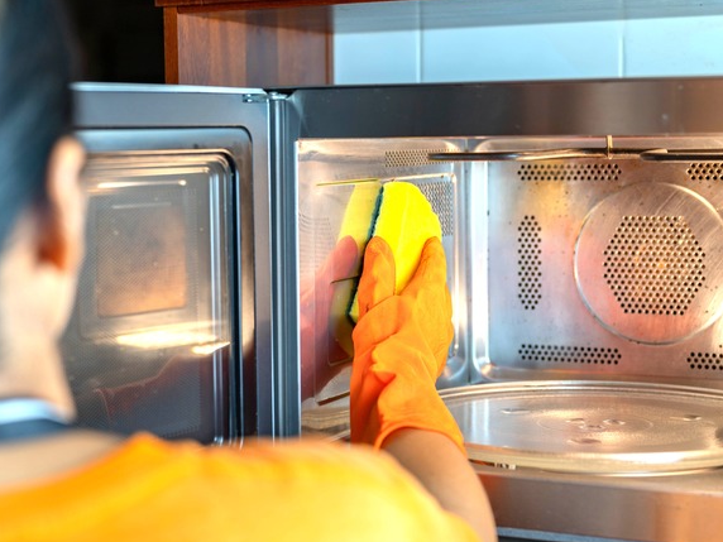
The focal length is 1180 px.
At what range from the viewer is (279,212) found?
1079 millimetres

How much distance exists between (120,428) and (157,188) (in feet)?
0.69

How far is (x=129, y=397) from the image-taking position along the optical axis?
102 centimetres

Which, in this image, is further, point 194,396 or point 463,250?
point 463,250

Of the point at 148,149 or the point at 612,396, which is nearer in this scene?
the point at 148,149

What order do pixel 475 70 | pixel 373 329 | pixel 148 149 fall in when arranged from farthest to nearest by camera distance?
1. pixel 475 70
2. pixel 373 329
3. pixel 148 149

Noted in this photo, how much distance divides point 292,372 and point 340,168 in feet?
0.72

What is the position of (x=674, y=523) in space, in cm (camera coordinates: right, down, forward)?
(26, 21, 99)

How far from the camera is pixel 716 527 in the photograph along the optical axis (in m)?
0.98

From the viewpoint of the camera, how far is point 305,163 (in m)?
1.12

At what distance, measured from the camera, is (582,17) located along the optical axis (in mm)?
1369

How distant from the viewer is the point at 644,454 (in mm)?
1081

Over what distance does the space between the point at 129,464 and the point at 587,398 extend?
889mm

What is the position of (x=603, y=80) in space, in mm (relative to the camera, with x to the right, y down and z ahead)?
(196, -155, 961)

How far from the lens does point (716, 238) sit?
50.0 inches

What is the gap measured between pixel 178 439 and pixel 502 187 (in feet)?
1.71

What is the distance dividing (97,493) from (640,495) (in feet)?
2.00

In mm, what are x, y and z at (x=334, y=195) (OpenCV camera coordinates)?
(-27, -77, 1194)

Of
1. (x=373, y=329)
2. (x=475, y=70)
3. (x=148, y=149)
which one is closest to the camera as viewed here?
(x=148, y=149)

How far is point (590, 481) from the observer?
3.34ft

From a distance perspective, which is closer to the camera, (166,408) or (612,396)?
(166,408)

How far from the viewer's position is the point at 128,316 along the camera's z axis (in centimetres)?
102

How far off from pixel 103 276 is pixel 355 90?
27cm
